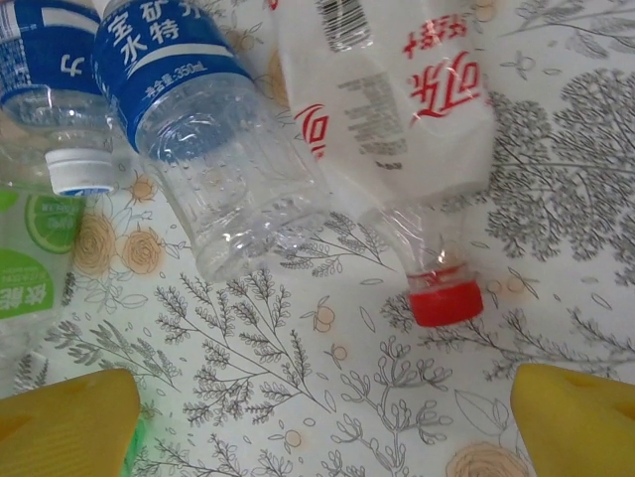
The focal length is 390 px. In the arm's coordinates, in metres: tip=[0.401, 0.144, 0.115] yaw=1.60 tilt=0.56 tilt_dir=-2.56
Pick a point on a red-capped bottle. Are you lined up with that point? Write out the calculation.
Red-capped bottle: pixel (397, 130)
Where the gripper would land: (386, 316)
Error right in the image ≈ 0.009 m
Error up in the image ≈ 0.084 m
Image right, in the arm's axes = (cos(yaw), sin(yaw)) = (cos(1.60), sin(1.60)) = (-0.029, 1.000)
Image up, in the arm's axes = (-sin(yaw), cos(yaw)) = (-1.000, -0.029)
Move = error right × image right + error up × image up = 0.009 × (-0.029, 1.000) + 0.084 × (-1.000, -0.029) = (-0.084, 0.007) m
Goal = tip + move = (0.401, 0.144) + (-0.084, 0.007) = (0.317, 0.151) m
Length of the move = √((-0.084)² + 0.007²) = 0.084 m
Lined up (within 0.02 m)? 0.084 ≥ 0.02, so no
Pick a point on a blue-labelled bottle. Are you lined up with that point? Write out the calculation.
Blue-labelled bottle: pixel (197, 130)
Where the gripper would land: (386, 316)
Error right in the image ≈ -0.072 m
Error up in the image ≈ 0.085 m
Image right, in the arm's axes = (cos(yaw), sin(yaw)) = (cos(1.60), sin(1.60)) = (-0.029, 1.000)
Image up, in the arm's axes = (-sin(yaw), cos(yaw)) = (-1.000, -0.029)
Move = error right × image right + error up × image up = -0.072 × (-0.029, 1.000) + 0.085 × (-1.000, -0.029) = (-0.083, -0.074) m
Goal = tip + move = (0.401, 0.144) + (-0.083, -0.074) = (0.318, 0.070) m
Length of the move = √((-0.083)² + (-0.074)²) = 0.111 m
Lined up (within 0.02 m)? 0.111 ≥ 0.02, so no
